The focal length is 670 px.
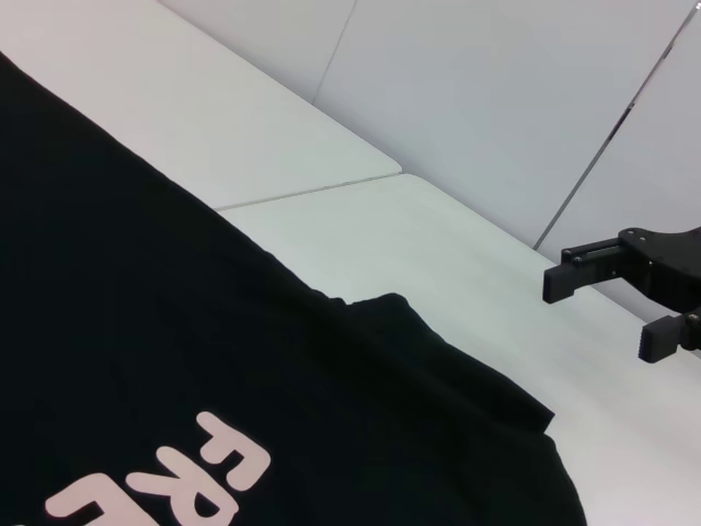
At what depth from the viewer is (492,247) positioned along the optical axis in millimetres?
790

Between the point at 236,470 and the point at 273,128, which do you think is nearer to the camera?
the point at 236,470

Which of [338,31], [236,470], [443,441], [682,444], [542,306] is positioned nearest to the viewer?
[236,470]

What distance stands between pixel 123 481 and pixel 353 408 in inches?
6.08

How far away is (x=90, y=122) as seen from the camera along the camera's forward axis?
0.58 metres

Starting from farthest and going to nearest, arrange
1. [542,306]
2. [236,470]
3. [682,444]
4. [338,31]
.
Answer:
[338,31] > [542,306] > [682,444] > [236,470]

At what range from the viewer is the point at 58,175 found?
1.606 feet

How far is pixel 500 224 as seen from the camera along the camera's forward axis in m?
0.87

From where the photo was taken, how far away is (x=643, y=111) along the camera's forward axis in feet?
2.48

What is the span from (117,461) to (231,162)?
394 millimetres

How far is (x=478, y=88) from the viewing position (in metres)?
0.84

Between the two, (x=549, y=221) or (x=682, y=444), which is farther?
(x=549, y=221)

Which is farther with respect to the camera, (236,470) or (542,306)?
(542,306)

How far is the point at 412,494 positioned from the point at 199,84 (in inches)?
23.10

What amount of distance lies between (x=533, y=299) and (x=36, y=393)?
521 millimetres

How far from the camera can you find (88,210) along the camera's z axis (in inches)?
18.53

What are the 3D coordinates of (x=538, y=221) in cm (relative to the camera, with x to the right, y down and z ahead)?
(24.7, -5.7, 84.8)

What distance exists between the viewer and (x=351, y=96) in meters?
0.92

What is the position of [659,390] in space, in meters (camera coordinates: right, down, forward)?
(0.307, 0.120, 0.654)

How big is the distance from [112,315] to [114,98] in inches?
13.45

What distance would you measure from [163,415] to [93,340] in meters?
0.06

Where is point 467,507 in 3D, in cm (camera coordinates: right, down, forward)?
(7.1, 13.8, 38.6)

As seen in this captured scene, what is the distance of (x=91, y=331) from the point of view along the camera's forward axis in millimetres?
375
